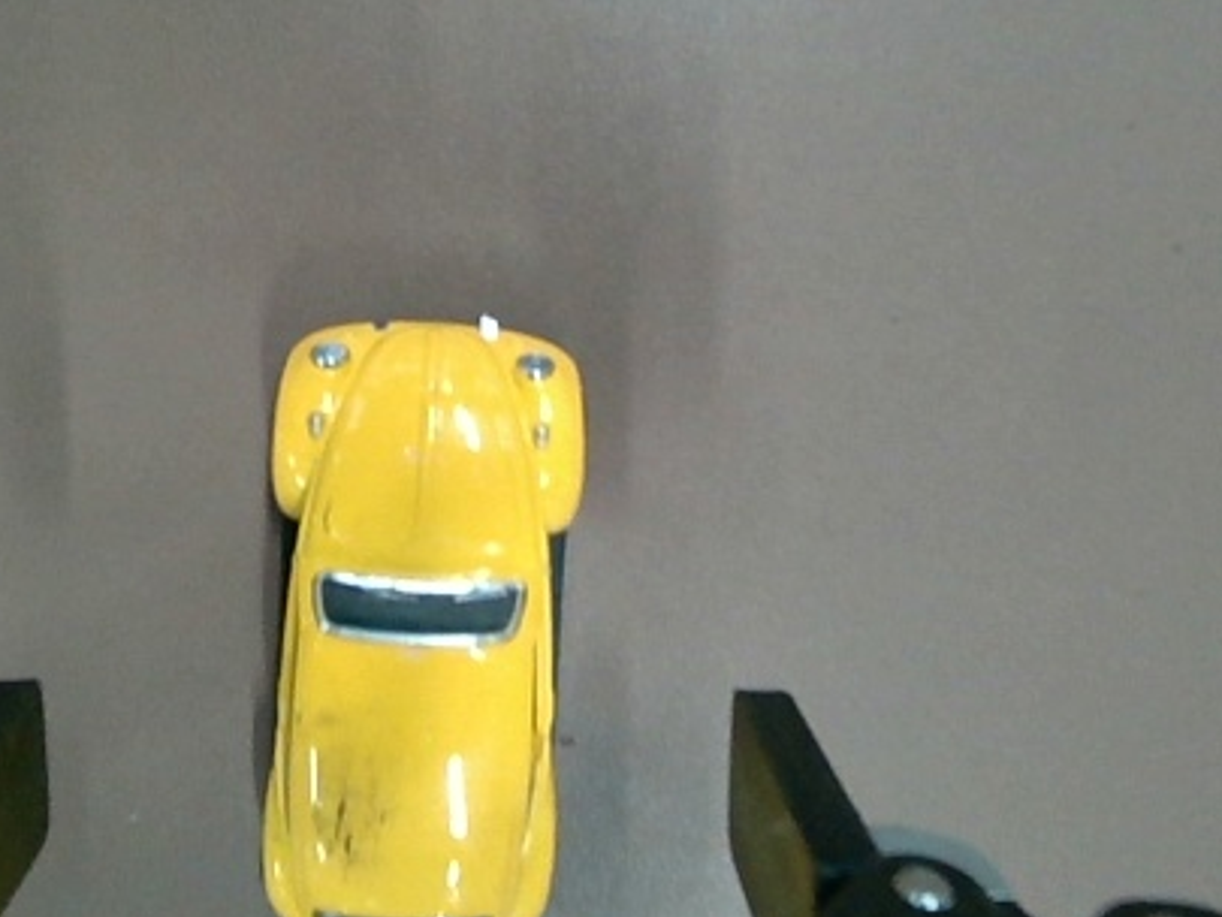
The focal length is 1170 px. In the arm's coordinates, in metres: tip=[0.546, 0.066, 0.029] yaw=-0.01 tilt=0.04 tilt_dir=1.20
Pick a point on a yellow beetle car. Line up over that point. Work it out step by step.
Yellow beetle car: pixel (417, 656)
Spot straight below the gripper: (398, 713)
Offset right in the picture: about 0.003 m
Offset up in the picture: about 0.011 m
Picture right, in the arm's axes = (cos(yaw), sin(yaw)) = (cos(-0.01), sin(-0.01)) = (1.000, -0.010)
Picture up, in the arm's axes = (-sin(yaw), cos(yaw)) = (0.010, 1.000)
Move = offset right * picture right + offset up * picture up = 0.003 * (1.000, -0.010) + 0.011 * (0.010, 1.000) = (0.003, 0.011) m
Goal = tip + move = (0.546, 0.066) + (0.003, 0.011) = (0.549, 0.077) m
Distance to move = sqrt(0.003^2 + 0.011^2) = 0.011 m
Lined up already (within 0.02 m)? 0.011 < 0.02, so yes
